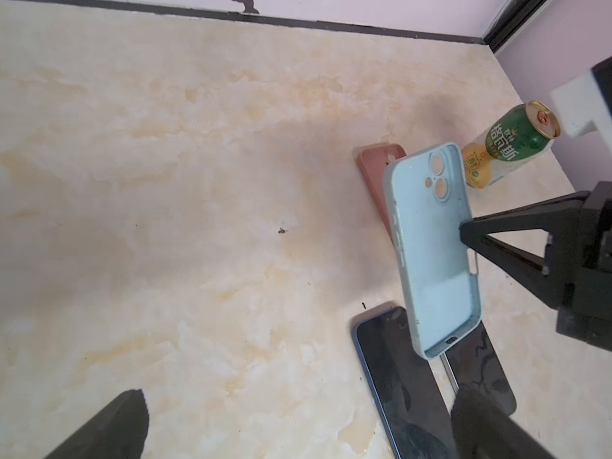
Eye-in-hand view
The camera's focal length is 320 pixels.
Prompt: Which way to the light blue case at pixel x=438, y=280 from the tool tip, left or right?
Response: right

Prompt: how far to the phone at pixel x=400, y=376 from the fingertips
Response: 0.265 meters

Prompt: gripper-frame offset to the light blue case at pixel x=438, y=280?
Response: 0.113 meters right / 0.063 meters down / 0.148 meters forward

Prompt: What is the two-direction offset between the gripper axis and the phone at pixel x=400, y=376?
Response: 0.104 meters right / 0.182 meters down

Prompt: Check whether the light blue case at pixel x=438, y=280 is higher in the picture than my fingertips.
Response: yes

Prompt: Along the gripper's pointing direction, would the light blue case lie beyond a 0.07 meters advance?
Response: yes

